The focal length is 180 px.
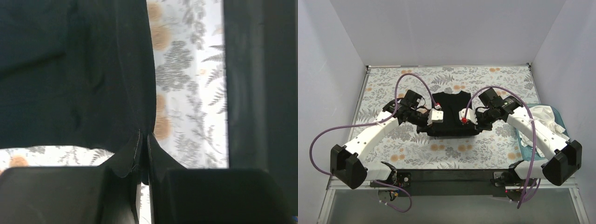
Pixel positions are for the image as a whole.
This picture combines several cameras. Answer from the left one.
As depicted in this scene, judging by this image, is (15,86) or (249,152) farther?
(249,152)

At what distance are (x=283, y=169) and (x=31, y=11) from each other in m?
0.485

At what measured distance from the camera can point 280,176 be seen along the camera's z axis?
3.3 cm

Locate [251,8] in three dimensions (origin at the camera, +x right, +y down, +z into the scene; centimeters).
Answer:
(17.5, -17.4, 29.8)

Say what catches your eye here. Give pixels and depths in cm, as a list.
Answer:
- black cloth (84,74): 28.8 cm

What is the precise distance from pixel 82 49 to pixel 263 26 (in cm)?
29.9

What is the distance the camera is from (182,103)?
300 mm

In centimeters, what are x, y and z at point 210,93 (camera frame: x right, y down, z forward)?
(10.7, -3.3, 30.1)

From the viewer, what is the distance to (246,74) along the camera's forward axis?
0.301 m

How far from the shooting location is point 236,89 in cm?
30.2

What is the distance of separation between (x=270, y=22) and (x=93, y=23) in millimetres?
291

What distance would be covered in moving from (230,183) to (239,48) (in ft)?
1.068

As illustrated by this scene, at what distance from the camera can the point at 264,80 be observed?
302 mm

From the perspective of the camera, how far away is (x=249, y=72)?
30.1 centimetres

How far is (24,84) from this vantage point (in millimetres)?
285

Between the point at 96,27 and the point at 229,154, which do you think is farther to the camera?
the point at 229,154

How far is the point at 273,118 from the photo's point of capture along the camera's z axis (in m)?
0.305
